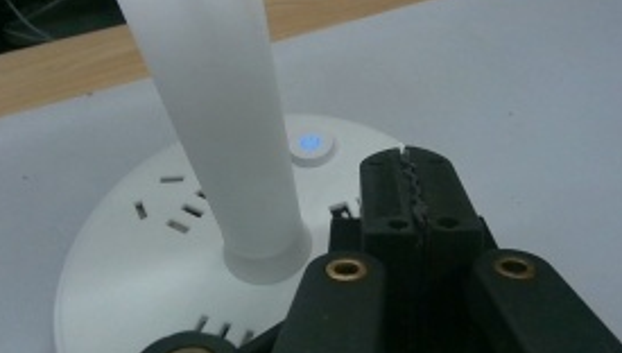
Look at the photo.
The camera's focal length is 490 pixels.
hey which is further back, the surface at (x=537, y=41) or the surface at (x=268, y=308)
Reply in plain English. -> The surface at (x=537, y=41), by depth.
Out of the surface at (x=320, y=105) and the surface at (x=247, y=283), which is closer in? Reply in plain English. -> That's the surface at (x=247, y=283).
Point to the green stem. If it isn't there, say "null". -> null
